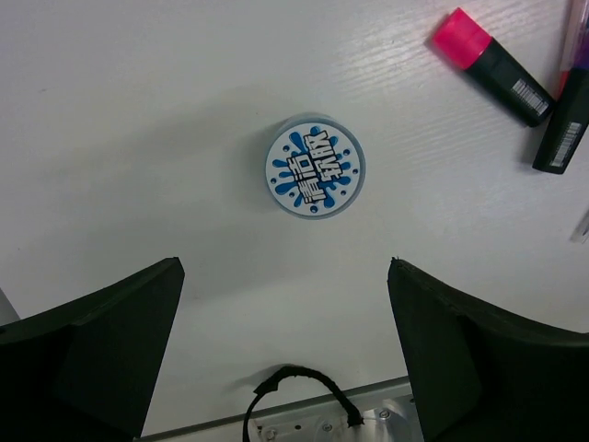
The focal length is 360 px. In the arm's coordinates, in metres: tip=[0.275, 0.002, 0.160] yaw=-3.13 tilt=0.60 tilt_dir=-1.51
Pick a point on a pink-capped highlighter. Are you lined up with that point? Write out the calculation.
Pink-capped highlighter: pixel (461, 39)
Spot straight below the gripper: (290, 214)
Offset right in the picture: about 0.117 m
Offset up in the picture: about 0.113 m
Picture right, in the arm's axes = (cos(yaw), sin(yaw)) = (cos(-3.13), sin(-3.13)) = (-1.000, -0.012)
Picture up, in the arm's axes = (-sin(yaw), cos(yaw)) = (0.012, -1.000)
Move = offset right * picture right + offset up * picture up = 0.117 * (-1.000, -0.012) + 0.113 * (0.012, -1.000) = (-0.116, -0.114) m
Target = tip + move = (0.275, 0.002) + (-0.116, -0.114) = (0.159, -0.112) m
Distance to move = sqrt((-0.116)^2 + (-0.114)^2) = 0.163 m
Lined up (within 0.02 m)? 0.163 >= 0.02, so no
